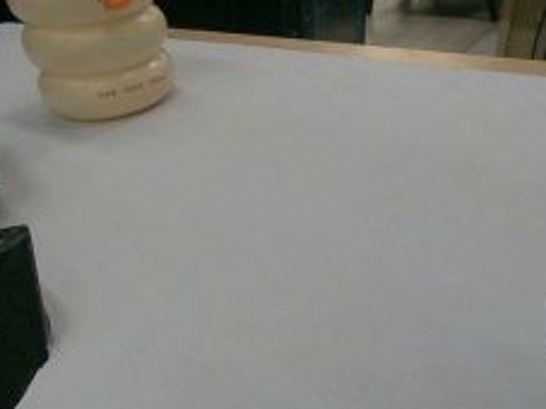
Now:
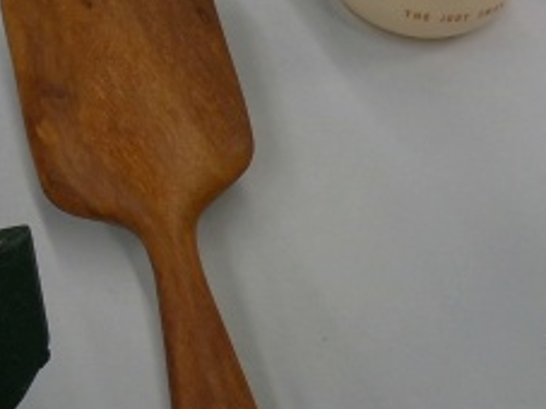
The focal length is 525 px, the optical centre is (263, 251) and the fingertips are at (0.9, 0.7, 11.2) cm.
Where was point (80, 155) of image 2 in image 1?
out of view
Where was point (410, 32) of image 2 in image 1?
[112, 113]
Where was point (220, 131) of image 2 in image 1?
out of view
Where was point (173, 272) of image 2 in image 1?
out of view
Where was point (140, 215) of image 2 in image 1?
out of view
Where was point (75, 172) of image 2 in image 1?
out of view
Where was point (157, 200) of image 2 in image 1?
out of view
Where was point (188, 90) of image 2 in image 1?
out of view
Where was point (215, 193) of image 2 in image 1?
out of view
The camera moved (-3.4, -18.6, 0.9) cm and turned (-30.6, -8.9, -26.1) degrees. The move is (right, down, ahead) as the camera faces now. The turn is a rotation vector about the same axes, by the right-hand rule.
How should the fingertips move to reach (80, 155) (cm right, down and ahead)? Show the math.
Same point in image 1: out of view, so can't triangulate
Depth by eye ≈ 18.7 cm
Right of the camera = (x − centre x) × depth / focal length = (80 − 263) × 18.7 / 525 = -6.5 cm
Down from the camera = (y − centre y) × depth / focal length = (155 − 251) × 18.7 / 525 = -3.4 cm
From the fingertips = (right, down, depth) − fingertips = (-6.5, -3.4, 18.7) − (0.9, 0.7, 11.2) = (-7.4, -4.1, 7.5) cm
If I closed now, would that point be between the fingertips? no
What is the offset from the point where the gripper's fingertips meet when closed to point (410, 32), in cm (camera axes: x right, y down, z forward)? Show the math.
Same point in image 1: (112, 113)
Lens distortion: small
Corrected for the turn = (112, 113) rotated by (30.6, 8.9, 26.1) degrees = (337, -322)
Shift in y = -322 − 32 = -354 px
Pixels from centre = -322 − 251 = -573 px
Depth = (focal length × move down − pixels from centre × move ahead) / shift = (525 × (-18.6) − (-573) × 0.9) / (-354) = (-9765 − (-515.7)) / (-354) = -9249.3 / (-354) = 26.1 cm
Right of the camera = (x − centre x) × depth / focal length = (410 − 263) × 26.1 / 525 = 7.3 cm
Down from the camera = (y − centre y) × depth / focal length = (32 − 251) × 26.1 / 525 = -10.9 cm
From the fingertips = (right, down, depth) − fingertips = (7.3, -10.9, 26.1) − (0.9, 0.7, 11.2) = (6.4, -11.6, 14.9) cm
If I closed now, would that point be between the fingertips? no
